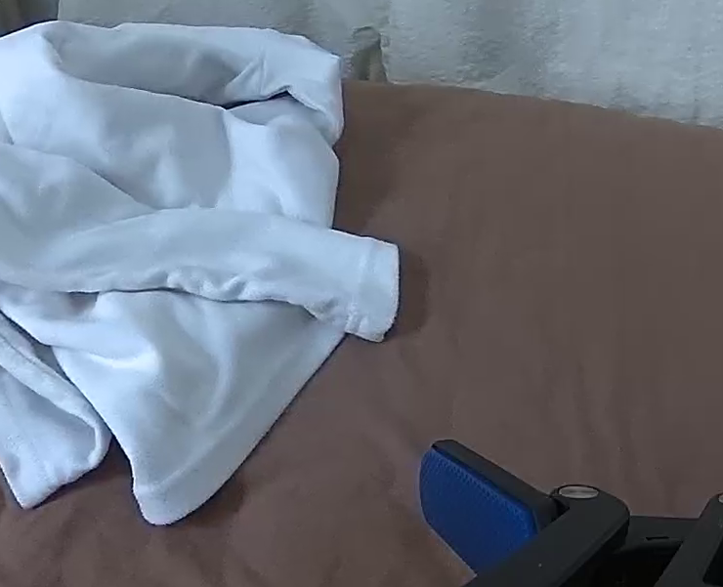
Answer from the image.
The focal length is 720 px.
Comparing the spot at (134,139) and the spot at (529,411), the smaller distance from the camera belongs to the spot at (529,411).
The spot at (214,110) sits 41.9 centimetres from the camera.
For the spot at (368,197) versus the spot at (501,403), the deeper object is the spot at (368,197).
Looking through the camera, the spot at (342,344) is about 34.9 centimetres away.
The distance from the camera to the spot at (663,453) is 31.0 centimetres.
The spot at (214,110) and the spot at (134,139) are 5.5 centimetres apart.
